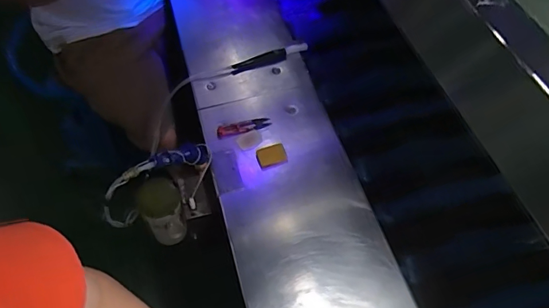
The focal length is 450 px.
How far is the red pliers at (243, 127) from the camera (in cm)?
83.2
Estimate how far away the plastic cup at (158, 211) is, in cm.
84.5
